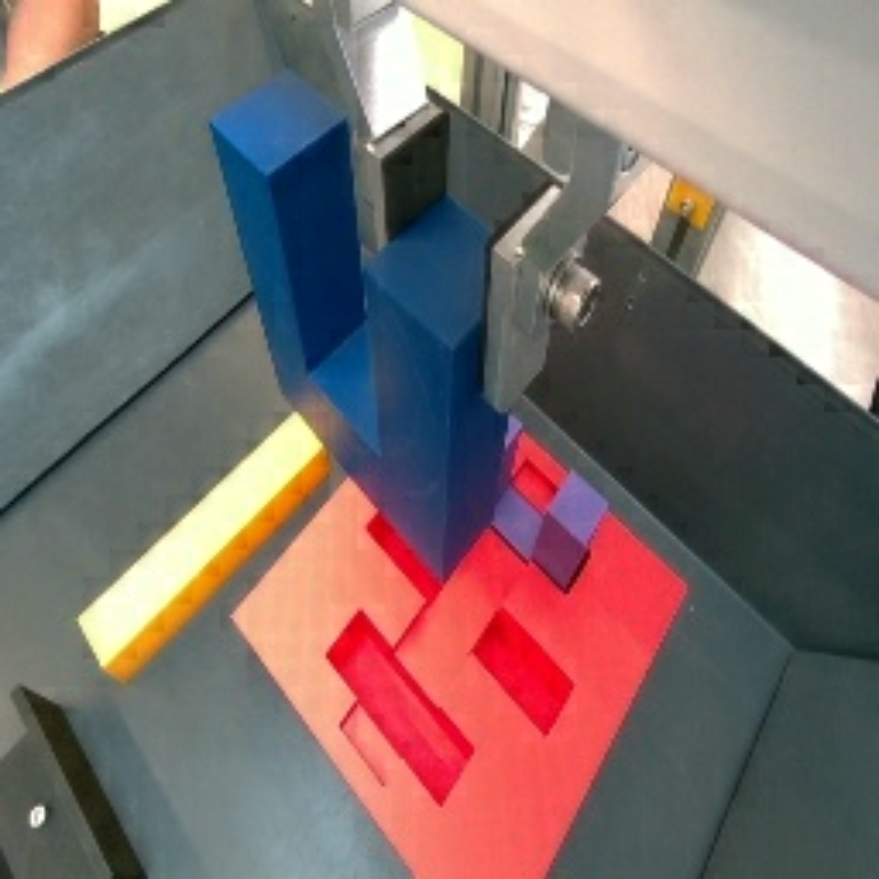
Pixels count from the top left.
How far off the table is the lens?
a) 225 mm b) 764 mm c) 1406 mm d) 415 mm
d) 415 mm
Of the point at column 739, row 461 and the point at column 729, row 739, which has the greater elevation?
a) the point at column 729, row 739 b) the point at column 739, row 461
b) the point at column 739, row 461
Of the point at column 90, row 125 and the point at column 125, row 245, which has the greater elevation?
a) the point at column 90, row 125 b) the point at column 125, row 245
a) the point at column 90, row 125
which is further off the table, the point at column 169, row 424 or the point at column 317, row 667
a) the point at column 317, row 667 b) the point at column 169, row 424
a) the point at column 317, row 667
